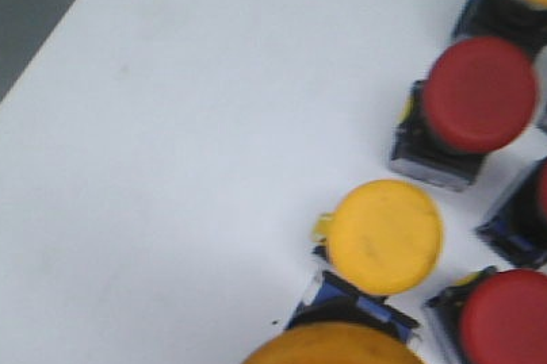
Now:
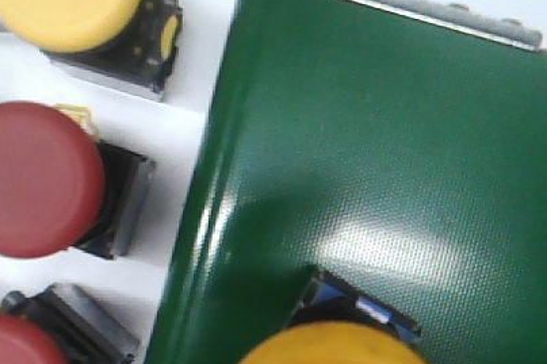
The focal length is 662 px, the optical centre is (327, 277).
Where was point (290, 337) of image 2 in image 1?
moved
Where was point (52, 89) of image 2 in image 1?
hidden
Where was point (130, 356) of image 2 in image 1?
hidden
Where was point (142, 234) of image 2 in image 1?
[543, 267]
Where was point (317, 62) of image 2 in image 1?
out of view
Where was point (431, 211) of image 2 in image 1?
out of view
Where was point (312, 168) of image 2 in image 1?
out of view
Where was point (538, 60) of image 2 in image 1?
out of view
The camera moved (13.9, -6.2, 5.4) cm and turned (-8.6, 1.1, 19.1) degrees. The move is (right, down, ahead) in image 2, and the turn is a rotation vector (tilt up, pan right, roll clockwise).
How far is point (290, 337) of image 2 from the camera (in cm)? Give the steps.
In image 1: it moved, so can't triangulate
Depth ~ 11.2 cm
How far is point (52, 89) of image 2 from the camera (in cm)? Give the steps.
In image 1: hidden, so can't triangulate
Depth ~ 23.0 cm
